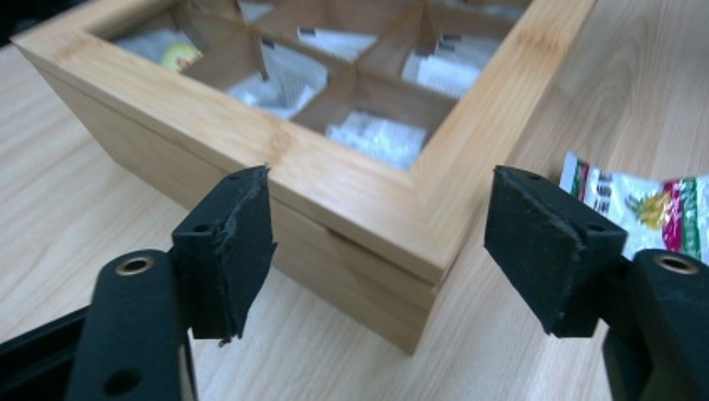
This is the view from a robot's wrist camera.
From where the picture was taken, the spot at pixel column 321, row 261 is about 14 centimeters away.
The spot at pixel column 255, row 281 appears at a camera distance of 9 centimeters.
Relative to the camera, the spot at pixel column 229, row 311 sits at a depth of 8 centimeters.
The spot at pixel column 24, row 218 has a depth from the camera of 22 centimeters.
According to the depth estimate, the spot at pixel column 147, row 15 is 22 centimeters from the camera.
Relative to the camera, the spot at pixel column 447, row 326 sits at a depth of 17 centimeters.
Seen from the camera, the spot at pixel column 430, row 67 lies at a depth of 20 centimeters.
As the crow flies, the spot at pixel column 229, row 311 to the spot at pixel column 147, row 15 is 22 centimeters.
